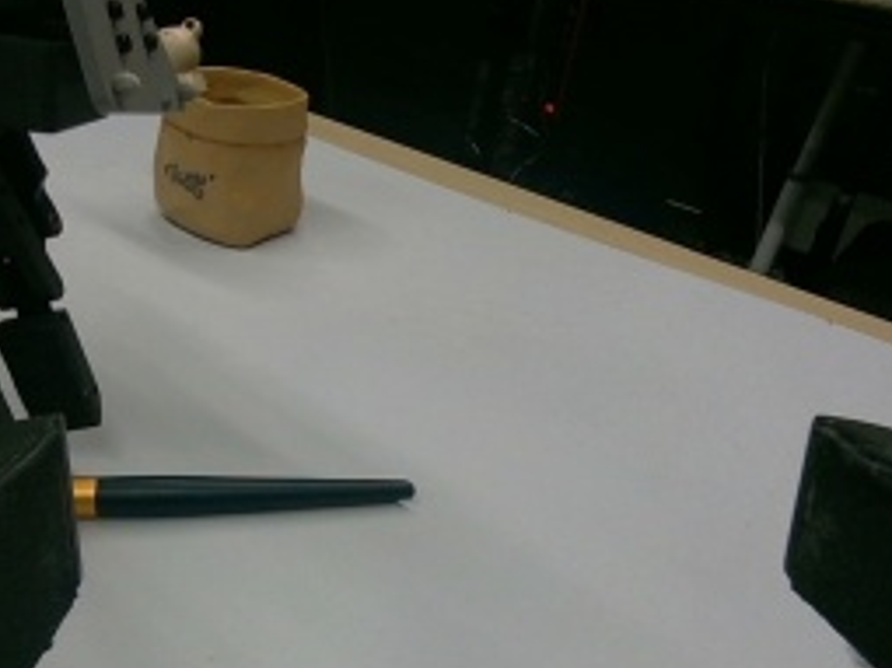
<question>Suppose the tan bear-faced cup at (229,141) and the makeup brush at (106,494) traded spots. Would the tan bear-faced cup at (229,141) then be nearer the camera than the makeup brush at (106,494)?
Options: yes | no</question>
<answer>yes</answer>
<question>Calling sorted(objects, key=lambda o: o.y) on pixel coordinates with y pointing down, which is last, the tan bear-faced cup at (229,141) or the makeup brush at (106,494)?
Options: the makeup brush | the tan bear-faced cup</question>
<answer>the makeup brush</answer>
<question>Rejecting the object shown higher in the frame, which of the tan bear-faced cup at (229,141) or the makeup brush at (106,494) would be chosen?
Options: the makeup brush | the tan bear-faced cup</question>
<answer>the makeup brush</answer>
